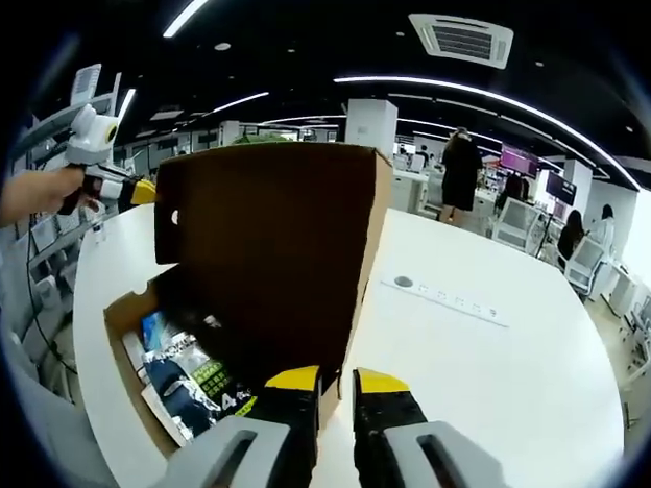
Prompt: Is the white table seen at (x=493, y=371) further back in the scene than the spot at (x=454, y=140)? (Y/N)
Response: N

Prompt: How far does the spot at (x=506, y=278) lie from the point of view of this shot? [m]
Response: 0.472 m

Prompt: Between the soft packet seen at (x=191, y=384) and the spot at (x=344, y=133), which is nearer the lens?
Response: the soft packet seen at (x=191, y=384)

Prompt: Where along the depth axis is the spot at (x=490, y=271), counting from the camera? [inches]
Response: 20.0 in

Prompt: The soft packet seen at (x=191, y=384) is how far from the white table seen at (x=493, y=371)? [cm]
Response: 39.6 cm

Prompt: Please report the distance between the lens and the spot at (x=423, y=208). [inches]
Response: 116.3 in

